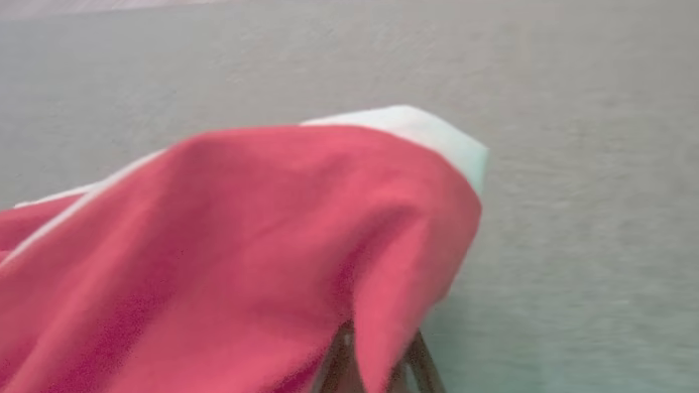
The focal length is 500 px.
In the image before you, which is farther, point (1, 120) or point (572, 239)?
point (1, 120)

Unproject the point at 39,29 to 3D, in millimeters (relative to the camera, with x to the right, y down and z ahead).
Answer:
(-190, -101, 333)

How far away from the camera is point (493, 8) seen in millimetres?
260

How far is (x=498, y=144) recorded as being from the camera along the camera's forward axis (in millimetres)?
176

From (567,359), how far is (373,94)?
0.428 feet

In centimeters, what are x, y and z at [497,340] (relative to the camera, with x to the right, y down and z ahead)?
(3.8, 3.7, 12.3)

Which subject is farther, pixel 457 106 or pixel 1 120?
pixel 1 120

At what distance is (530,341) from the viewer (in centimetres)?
12.1

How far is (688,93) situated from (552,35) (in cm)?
6.5

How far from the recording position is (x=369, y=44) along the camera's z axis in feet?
0.803

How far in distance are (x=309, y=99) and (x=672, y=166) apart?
0.444ft

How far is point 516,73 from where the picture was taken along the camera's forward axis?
0.209 metres

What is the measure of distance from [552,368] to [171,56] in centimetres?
23.2

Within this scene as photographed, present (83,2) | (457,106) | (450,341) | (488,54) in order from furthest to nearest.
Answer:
(83,2) → (488,54) → (457,106) → (450,341)

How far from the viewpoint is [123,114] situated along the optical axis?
0.229 metres

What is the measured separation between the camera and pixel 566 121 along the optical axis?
18.1cm

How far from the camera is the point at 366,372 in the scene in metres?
0.081

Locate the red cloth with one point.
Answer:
(209,334)
